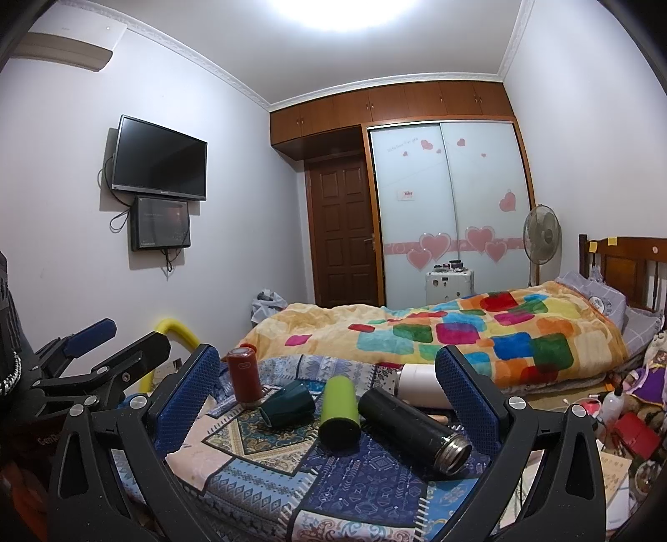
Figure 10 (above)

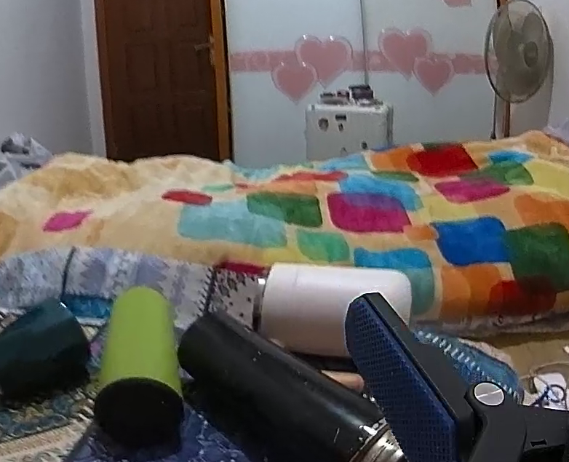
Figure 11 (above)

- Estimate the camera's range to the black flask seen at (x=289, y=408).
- About 0.28 metres
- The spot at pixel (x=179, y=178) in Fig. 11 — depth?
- About 1.07 metres
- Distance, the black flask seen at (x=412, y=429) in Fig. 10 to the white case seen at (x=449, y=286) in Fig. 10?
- About 1.66 metres
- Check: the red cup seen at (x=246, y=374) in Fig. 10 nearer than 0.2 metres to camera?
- Nope
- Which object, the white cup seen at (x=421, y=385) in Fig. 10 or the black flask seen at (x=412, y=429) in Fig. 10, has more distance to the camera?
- The white cup
